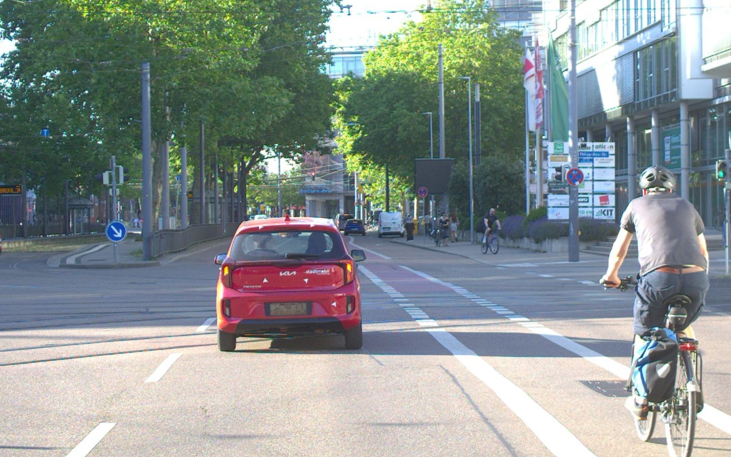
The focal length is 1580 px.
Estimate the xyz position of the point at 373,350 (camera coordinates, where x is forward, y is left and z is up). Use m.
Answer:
(16.66, -0.09, -1.28)

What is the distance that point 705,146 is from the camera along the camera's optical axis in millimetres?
72763

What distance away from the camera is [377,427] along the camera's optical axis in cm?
1060

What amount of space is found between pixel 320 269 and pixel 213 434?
6.36 metres

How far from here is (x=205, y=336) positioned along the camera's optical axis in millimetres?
18993

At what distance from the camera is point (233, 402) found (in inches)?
472

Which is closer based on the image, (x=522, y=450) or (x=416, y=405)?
(x=522, y=450)

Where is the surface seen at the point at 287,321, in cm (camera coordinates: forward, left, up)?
(1653, 82, -97)

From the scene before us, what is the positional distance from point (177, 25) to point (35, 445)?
151ft

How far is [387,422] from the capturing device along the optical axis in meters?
10.8

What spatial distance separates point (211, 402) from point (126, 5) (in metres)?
44.7

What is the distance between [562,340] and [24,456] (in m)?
9.52

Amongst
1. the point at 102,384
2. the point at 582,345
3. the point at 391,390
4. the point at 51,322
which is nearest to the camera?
the point at 391,390

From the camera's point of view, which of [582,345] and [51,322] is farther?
[51,322]

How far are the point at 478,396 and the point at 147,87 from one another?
149ft

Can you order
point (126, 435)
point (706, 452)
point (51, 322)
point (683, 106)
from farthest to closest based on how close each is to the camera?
point (683, 106)
point (51, 322)
point (126, 435)
point (706, 452)

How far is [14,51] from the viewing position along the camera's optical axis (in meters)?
75.7

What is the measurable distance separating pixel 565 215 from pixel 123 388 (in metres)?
47.4

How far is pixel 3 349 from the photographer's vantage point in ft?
57.6

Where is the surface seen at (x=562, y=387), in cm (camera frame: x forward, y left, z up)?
(1318, -165, -132)

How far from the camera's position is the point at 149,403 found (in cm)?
1206

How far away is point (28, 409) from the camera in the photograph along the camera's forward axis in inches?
464

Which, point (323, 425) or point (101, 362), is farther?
point (101, 362)
